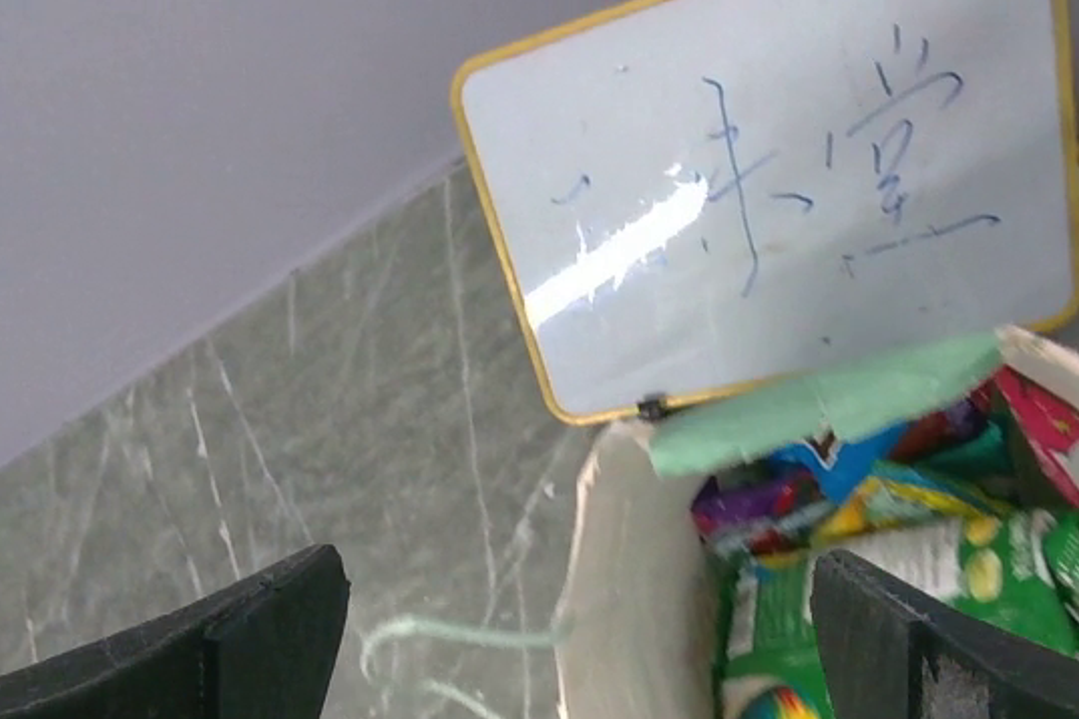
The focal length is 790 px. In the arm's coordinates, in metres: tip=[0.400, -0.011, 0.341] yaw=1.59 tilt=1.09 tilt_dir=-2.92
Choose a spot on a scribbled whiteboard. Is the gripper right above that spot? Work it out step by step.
Scribbled whiteboard: pixel (774, 195)
Where the gripper would land: (769, 586)
Gap right in the picture ≈ 0.000 m
Gap up in the picture ≈ 0.205 m
Picture right, in the arm's axes = (cos(yaw), sin(yaw)) = (cos(1.59), sin(1.59)) = (-0.019, 1.000)
Picture up, in the arm's axes = (-sin(yaw), cos(yaw)) = (-1.000, -0.019)
Move = gap right × picture right + gap up × picture up = 0.000 × (-0.019, 1.000) + 0.205 × (-1.000, -0.019) = (-0.205, -0.004) m
Goal = tip + move = (0.400, -0.011) + (-0.205, -0.004) = (0.195, -0.015) m
Length of the move = √((-0.205)² + (-0.004)²) = 0.205 m
Lined up (within 0.02 m)? 0.205 ≥ 0.02, so no
